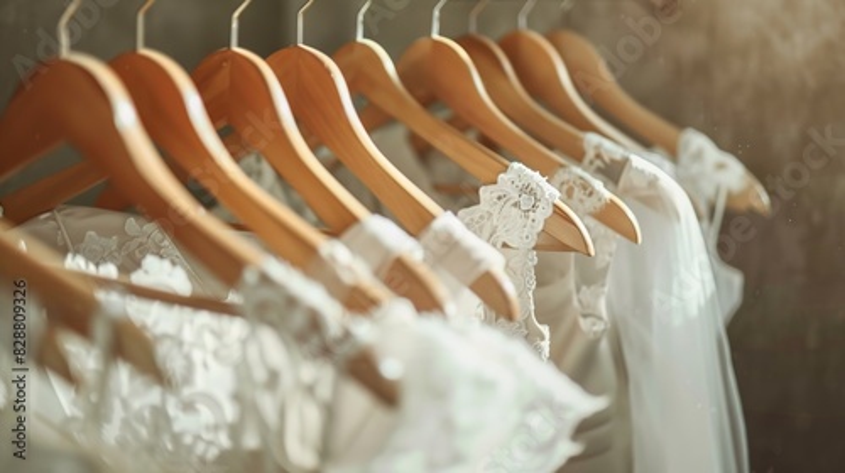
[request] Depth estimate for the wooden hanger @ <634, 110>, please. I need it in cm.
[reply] 117.1
